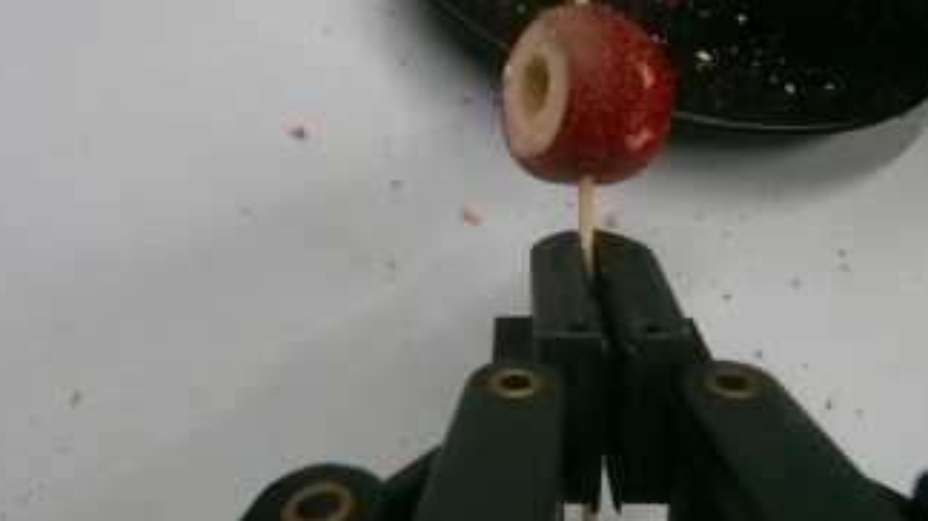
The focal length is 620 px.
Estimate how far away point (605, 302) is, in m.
0.087
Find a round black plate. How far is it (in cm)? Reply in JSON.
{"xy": [800, 24], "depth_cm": 22.6}
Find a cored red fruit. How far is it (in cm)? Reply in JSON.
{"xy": [585, 98], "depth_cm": 8.1}
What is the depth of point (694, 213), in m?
0.176
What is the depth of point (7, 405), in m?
0.120
